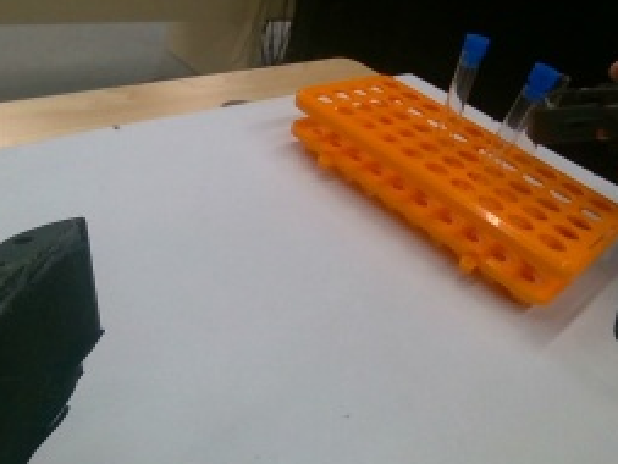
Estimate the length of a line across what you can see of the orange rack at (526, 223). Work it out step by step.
Actual size ≈ 23.8 cm
Edges: (297, 100), (591, 265)
Apparent size = sqrt((591 - 297)^2 + (265 - 100)^2) = 337 px
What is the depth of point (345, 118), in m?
0.40
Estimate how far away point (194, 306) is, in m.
0.29
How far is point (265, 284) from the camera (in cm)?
31.2
